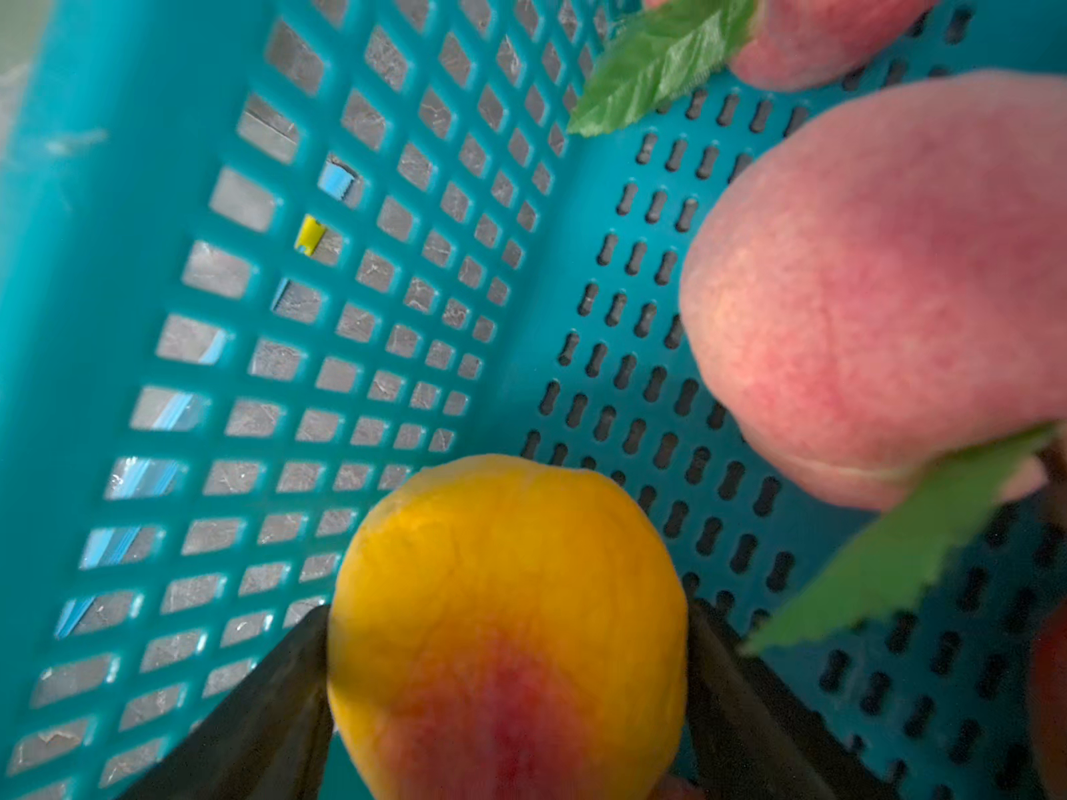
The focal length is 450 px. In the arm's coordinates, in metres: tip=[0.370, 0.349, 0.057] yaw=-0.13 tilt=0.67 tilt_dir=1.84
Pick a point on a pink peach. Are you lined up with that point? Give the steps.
Pink peach: pixel (917, 277)
Going straight down, the gripper lands at: (511, 642)
Gap right in the picture ≈ 0.061 m
Gap up in the picture ≈ 0.056 m
Picture right, in the arm's axes = (cos(yaw), sin(yaw)) = (cos(-0.13), sin(-0.13)) = (0.992, -0.130)
Picture up, in the arm's axes = (-sin(yaw), cos(yaw)) = (0.130, 0.992)
Move = gap right × picture right + gap up × picture up = 0.061 × (0.992, -0.130) + 0.056 × (0.130, 0.992) = (0.068, 0.048) m
Goal = tip + move = (0.370, 0.349) + (0.068, 0.048) = (0.438, 0.397) m
Distance to move = √(0.068² + 0.048²) = 0.083 m
Lined up (within 0.02 m)? 0.083 ≥ 0.02, so no
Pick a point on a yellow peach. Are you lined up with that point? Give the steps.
Yellow peach: pixel (502, 554)
Going straight down, the gripper lands at: (511, 642)
Gap right in the picture ≈ 0.004 m
Gap up in the picture ≈ 0.021 m
Picture right, in the arm's axes = (cos(yaw), sin(yaw)) = (cos(-0.13), sin(-0.13)) = (0.992, -0.130)
Picture up, in the arm's axes = (-sin(yaw), cos(yaw)) = (0.130, 0.992)
Move = gap right × picture right + gap up × picture up = 0.004 × (0.992, -0.130) + 0.021 × (0.130, 0.992) = (0.007, 0.020) m
Goal = tip + move = (0.370, 0.349) + (0.007, 0.020) = (0.377, 0.369) m
Distance to move = √(0.007² + 0.020²) = 0.021 m
Lined up (within 0.02 m)? 0.021 ≥ 0.02, so no
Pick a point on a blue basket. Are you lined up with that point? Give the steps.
Blue basket: pixel (85, 207)
Going straight down, the gripper lands at: (511, 642)
Gap right in the picture ≈ -0.035 m
Gap up in the picture ≈ 0.063 m
Picture right, in the arm's axes = (cos(yaw), sin(yaw)) = (cos(-0.13), sin(-0.13)) = (0.992, -0.130)
Picture up, in the arm's axes = (-sin(yaw), cos(yaw)) = (0.130, 0.992)
Move = gap right × picture right + gap up × picture up = -0.035 × (0.992, -0.130) + 0.063 × (0.130, 0.992) = (-0.027, 0.067) m
Goal = tip + move = (0.370, 0.349) + (-0.027, 0.067) = (0.343, 0.416) m
Distance to move = √((-0.027)² + 0.067²) = 0.072 m
Lined up (within 0.02 m)? 0.072 ≥ 0.02, so no
